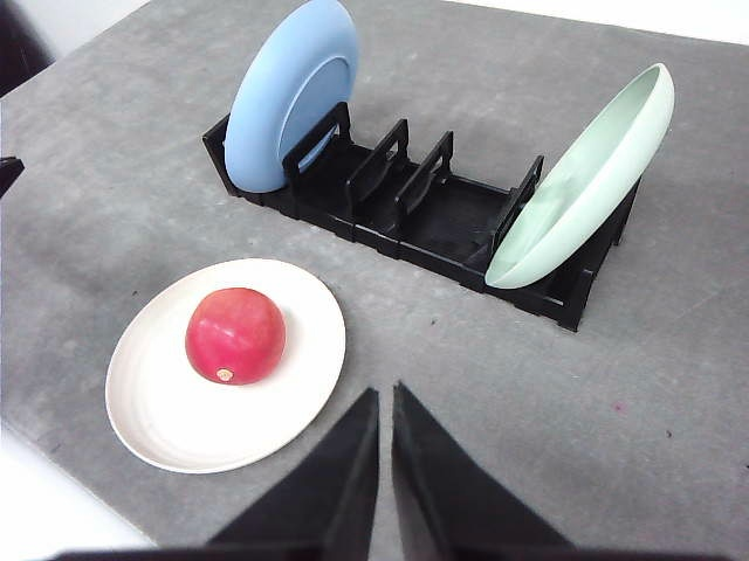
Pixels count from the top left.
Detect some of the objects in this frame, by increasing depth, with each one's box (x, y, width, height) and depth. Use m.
1. red apple: [185, 288, 101, 97], 0.409 m
2. white plate: [105, 259, 240, 214], 0.432 m
3. light green plate: [485, 63, 189, 226], 0.449 m
4. blue plate: [225, 0, 133, 193], 0.458 m
5. black dish rack: [202, 102, 438, 229], 0.539 m

